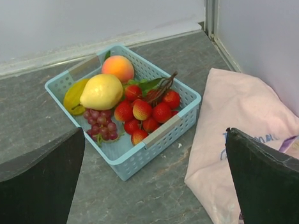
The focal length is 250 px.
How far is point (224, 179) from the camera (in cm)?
37.4
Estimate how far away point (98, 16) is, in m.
0.722
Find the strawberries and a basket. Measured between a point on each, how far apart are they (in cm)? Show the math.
Strawberries: at (144, 111), depth: about 47.1 cm
Basket: at (177, 124), depth: about 46.6 cm
Offset in the image plane: about 6.6 cm
Depth offset = 47.1 - 46.6 = 0.5 cm
Distance = sqrt(offset in the image plane^2 + depth offset^2) = sqrt(6.6^2 + 0.5^2) = 6.6 cm
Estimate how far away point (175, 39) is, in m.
0.757
